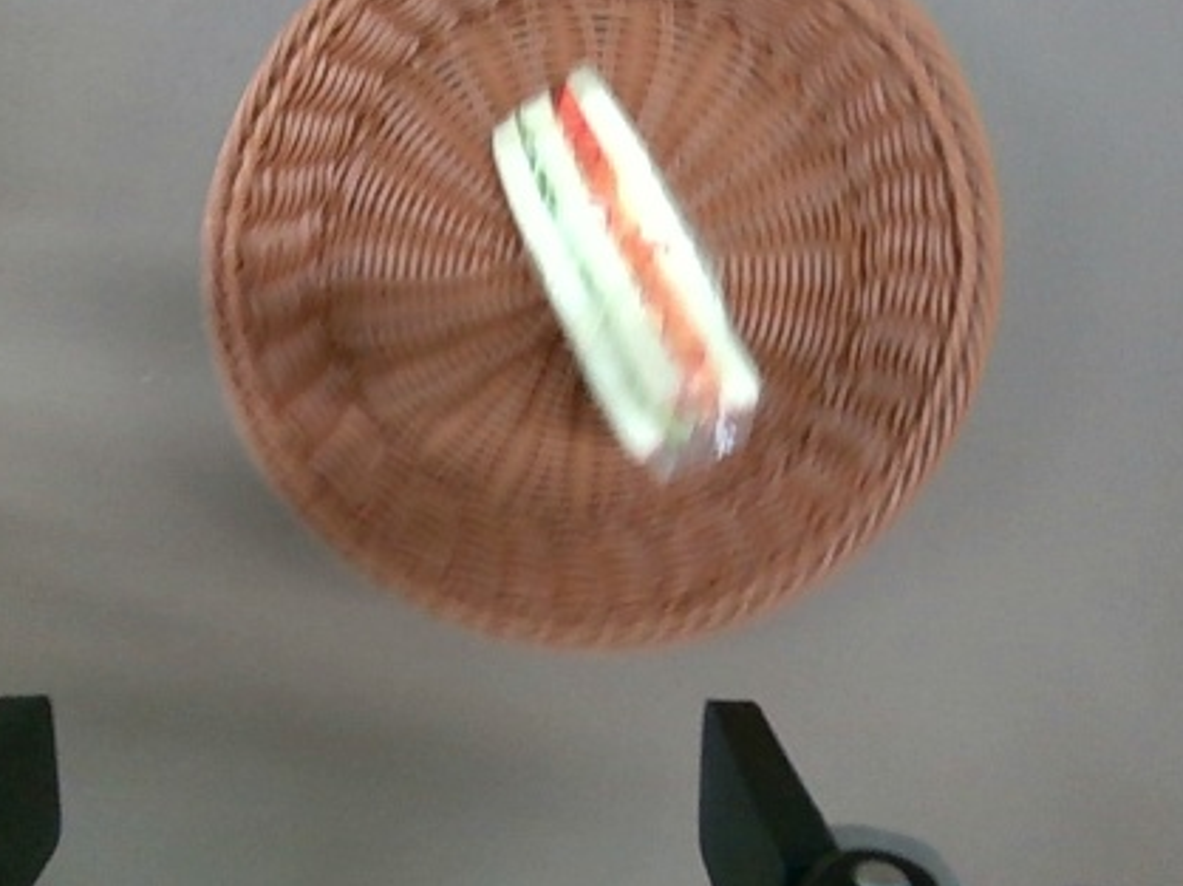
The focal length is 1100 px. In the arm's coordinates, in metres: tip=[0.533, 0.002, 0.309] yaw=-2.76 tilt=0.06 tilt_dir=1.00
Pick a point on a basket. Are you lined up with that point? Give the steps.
Basket: at (377, 434)
Spot straight below the gripper: (470, 345)
Error right in the image ~ -0.039 m
Error up in the image ~ -0.038 m
Image right, in the arm's axes = (cos(yaw), sin(yaw)) = (cos(-2.76), sin(-2.76)) = (-0.928, -0.372)
Image up, in the arm's axes = (-sin(yaw), cos(yaw)) = (0.372, -0.928)
Move = error right * image right + error up * image up = -0.039 * (-0.928, -0.372) + (-0.038) * (0.372, -0.928) = (0.022, 0.050) m
Goal = tip + move = (0.533, 0.002) + (0.022, 0.050) = (0.555, 0.052) m
Length of the move = sqrt(0.022**2 + 0.050**2) = 0.055 m
Lined up (within 0.02 m)? 0.055 >= 0.02, so no
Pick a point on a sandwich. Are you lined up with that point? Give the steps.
Sandwich: at (629, 267)
Spot straight below the gripper: (470, 345)
Error right in the image ~ 0.058 m
Error up in the image ~ 0.042 m
Image right, in the arm's axes = (cos(yaw), sin(yaw)) = (cos(-2.76), sin(-2.76)) = (-0.928, -0.372)
Image up, in the arm's axes = (-sin(yaw), cos(yaw)) = (0.372, -0.928)
Move = error right * image right + error up * image up = 0.058 * (-0.928, -0.372) + 0.042 * (0.372, -0.928) = (-0.038, -0.061) m
Goal = tip + move = (0.533, 0.002) + (-0.038, -0.061) = (0.495, -0.059) m
Length of the move = sqrt((-0.038)**2 + (-0.061)**2) = 0.072 m
Lined up (within 0.02 m)? 0.072 >= 0.02, so no
